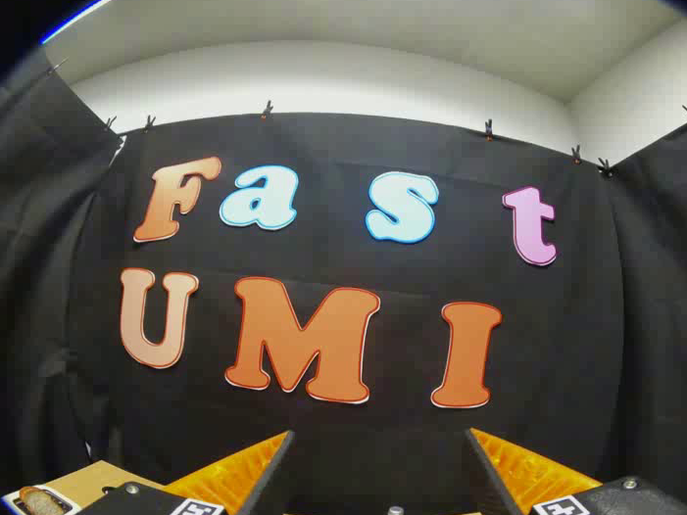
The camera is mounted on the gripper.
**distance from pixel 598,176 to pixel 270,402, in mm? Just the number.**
1426

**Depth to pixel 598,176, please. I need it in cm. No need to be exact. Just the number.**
93

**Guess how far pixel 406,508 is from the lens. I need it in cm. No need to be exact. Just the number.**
57

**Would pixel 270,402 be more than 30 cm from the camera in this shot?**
yes

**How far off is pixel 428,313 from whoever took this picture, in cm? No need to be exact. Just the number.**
76

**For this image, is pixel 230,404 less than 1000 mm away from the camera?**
yes

